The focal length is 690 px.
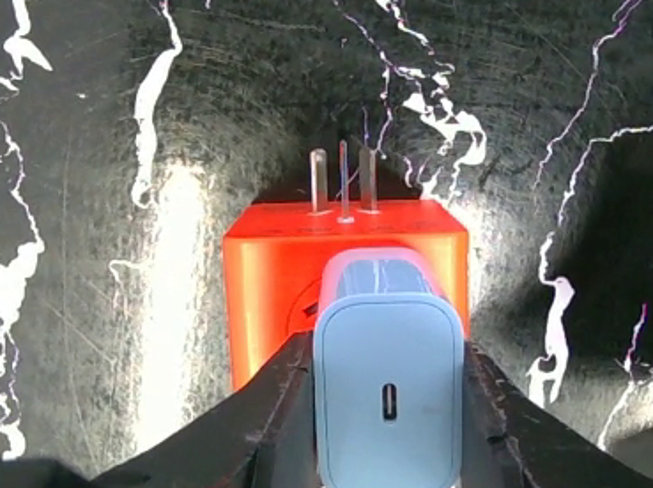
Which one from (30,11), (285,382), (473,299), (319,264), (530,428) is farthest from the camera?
(473,299)

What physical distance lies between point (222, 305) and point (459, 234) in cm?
9.4

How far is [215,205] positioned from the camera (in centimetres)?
22.2

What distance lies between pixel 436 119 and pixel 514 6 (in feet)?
0.139

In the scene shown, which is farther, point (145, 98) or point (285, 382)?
point (145, 98)

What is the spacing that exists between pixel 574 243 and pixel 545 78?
0.182ft

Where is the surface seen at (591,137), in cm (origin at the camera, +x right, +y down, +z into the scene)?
(8.7, -3.5, 22.0)

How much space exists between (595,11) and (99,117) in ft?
0.515

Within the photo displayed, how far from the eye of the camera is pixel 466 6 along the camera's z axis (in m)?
0.212

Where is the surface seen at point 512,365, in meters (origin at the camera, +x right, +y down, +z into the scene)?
(0.065, 0.042, 0.235)

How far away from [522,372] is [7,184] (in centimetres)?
17.7

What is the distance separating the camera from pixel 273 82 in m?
0.215

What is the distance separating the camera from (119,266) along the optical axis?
0.224 meters

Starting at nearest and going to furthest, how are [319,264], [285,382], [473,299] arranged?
[285,382] < [319,264] < [473,299]

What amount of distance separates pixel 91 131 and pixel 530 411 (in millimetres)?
166

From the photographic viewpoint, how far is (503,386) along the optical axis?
10.9 centimetres

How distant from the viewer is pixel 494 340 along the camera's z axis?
0.764 ft

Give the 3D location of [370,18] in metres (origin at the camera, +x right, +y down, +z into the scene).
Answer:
(0.014, -0.069, 0.212)

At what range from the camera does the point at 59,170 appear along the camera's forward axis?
218 mm

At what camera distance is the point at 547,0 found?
212mm

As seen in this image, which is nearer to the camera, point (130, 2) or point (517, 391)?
point (517, 391)

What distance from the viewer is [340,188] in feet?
0.725
